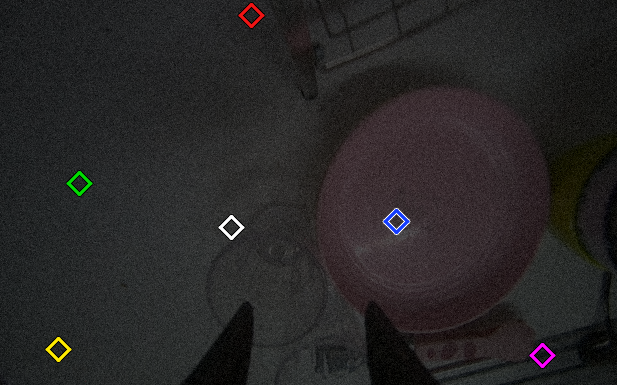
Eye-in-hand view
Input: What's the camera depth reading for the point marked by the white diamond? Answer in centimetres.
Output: 23.5 cm
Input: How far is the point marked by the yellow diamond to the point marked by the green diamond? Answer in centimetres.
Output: 21.0 cm
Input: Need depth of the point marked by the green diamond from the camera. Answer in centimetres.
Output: 22.8 cm
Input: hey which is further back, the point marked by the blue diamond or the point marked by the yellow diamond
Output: The point marked by the yellow diamond
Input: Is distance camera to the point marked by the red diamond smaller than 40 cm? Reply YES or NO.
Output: YES
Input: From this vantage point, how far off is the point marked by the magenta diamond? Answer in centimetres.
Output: 26.4 cm
